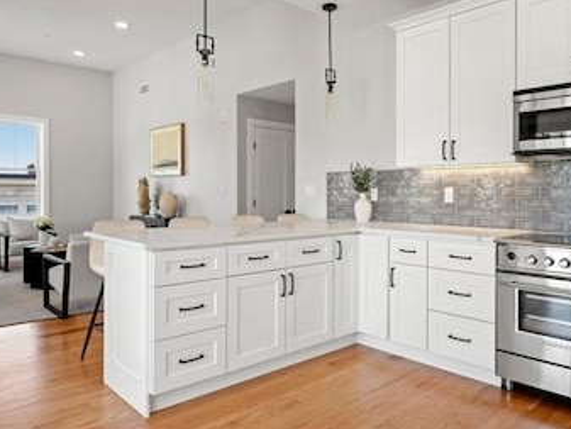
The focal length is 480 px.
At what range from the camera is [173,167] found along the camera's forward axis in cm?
699

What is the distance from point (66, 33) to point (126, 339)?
5409 millimetres

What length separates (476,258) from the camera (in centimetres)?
297

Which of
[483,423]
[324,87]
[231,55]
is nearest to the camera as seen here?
[483,423]

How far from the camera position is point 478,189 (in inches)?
142

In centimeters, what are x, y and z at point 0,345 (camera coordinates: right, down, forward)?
(-219, 100, 382)

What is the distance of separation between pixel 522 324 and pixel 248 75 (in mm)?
4087

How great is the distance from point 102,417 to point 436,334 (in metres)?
2.07

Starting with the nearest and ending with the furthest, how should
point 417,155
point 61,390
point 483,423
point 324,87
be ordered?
point 483,423, point 61,390, point 417,155, point 324,87

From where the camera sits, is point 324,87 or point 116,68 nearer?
point 324,87

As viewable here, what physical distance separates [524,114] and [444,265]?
109cm

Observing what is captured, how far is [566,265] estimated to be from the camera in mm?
2594

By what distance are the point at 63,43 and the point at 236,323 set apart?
606cm

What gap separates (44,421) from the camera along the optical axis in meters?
2.58

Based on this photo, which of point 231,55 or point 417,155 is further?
point 231,55

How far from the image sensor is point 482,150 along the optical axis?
3.23m

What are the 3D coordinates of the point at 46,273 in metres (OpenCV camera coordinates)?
(-2.41, 0.59, 4.96)

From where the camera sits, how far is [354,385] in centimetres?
299

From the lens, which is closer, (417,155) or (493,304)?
(493,304)

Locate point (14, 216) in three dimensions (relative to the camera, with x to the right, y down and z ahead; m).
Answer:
(-4.39, 0.01, 7.95)

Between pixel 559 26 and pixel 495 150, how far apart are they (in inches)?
32.5

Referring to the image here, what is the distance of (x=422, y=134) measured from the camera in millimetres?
3553

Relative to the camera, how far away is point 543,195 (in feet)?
10.7
